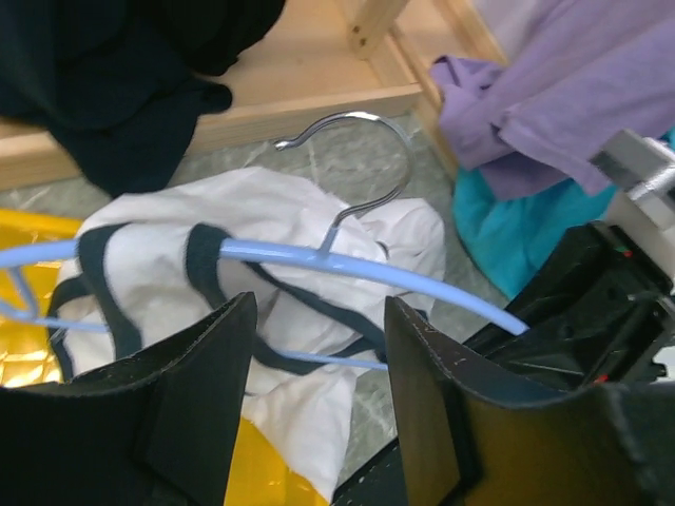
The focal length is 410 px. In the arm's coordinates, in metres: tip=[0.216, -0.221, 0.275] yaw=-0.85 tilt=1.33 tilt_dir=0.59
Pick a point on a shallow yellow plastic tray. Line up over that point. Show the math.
Shallow yellow plastic tray: at (261, 480)
Where the gripper would land: (193, 383)
Gap right in the image ≈ 0.069 m
Gap up in the image ≈ -0.078 m
Image right, in the arm's axes = (cos(yaw), sin(yaw)) = (cos(-0.85), sin(-0.85)) = (0.660, -0.751)
Image up, in the arm's axes = (-sin(yaw), cos(yaw)) = (0.751, 0.660)
Move = gap right × image right + gap up × image up = 0.069 × (0.660, -0.751) + (-0.078) × (0.751, 0.660) = (-0.013, -0.103) m
Goal = tip + move = (0.216, -0.221) + (-0.013, -0.103) = (0.203, -0.324) m
Length of the move = √((-0.013)² + (-0.103)²) = 0.104 m
Lined up to begin with (within 0.02 m)? 0.104 ≥ 0.02, so no
